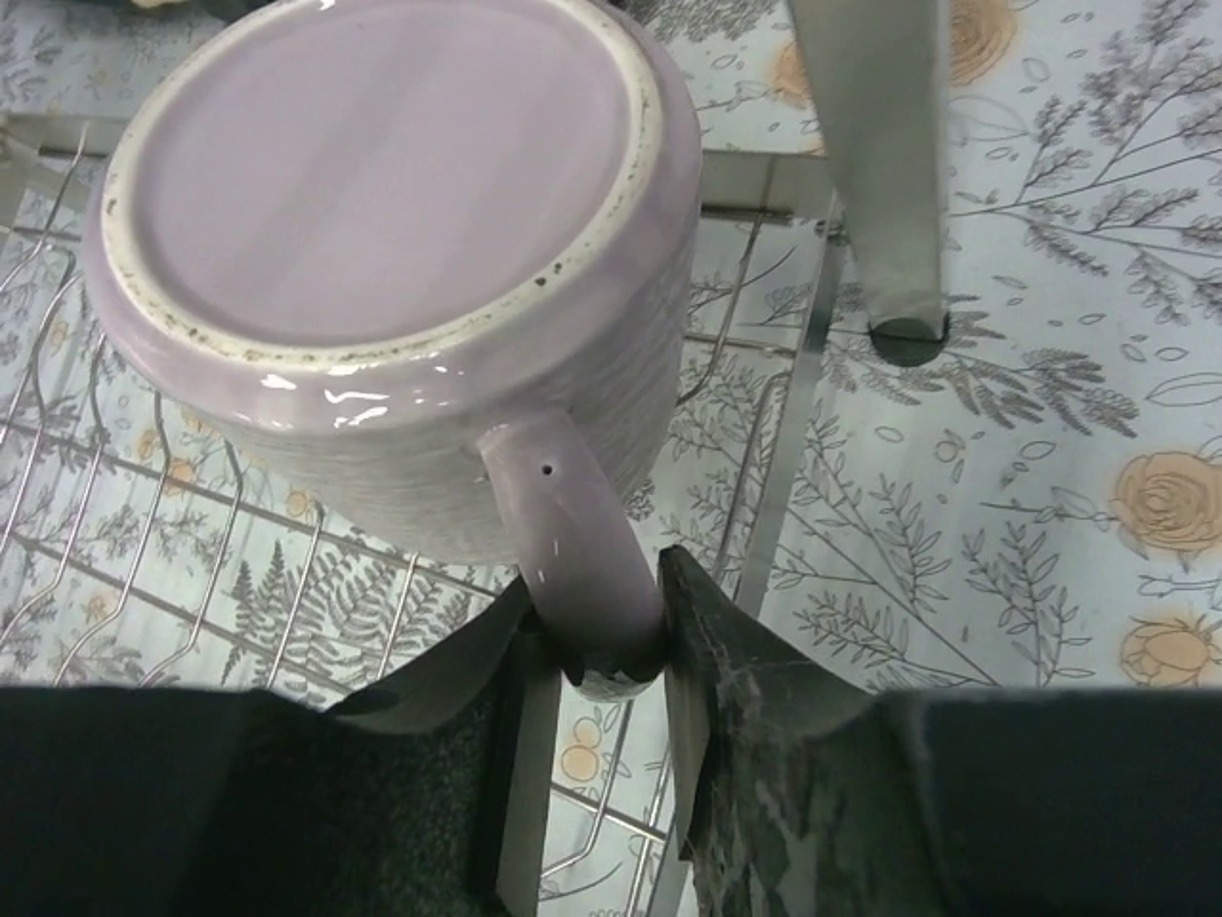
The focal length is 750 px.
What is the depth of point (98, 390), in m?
0.360
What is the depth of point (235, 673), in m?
0.296
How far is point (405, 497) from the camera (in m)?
0.120
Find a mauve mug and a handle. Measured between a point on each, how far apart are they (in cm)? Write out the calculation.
Mauve mug: pixel (392, 228), depth ≈ 11.3 cm
Handle: pixel (587, 574), depth ≈ 10.6 cm
Difference in the image plane ≈ 5.9 cm
Depth difference = 11.3 − 10.6 = 0.7 cm
Straight-line distance = √(difference in the image plane² + depth difference²) = √(5.9² + 0.7²) = 5.9 cm
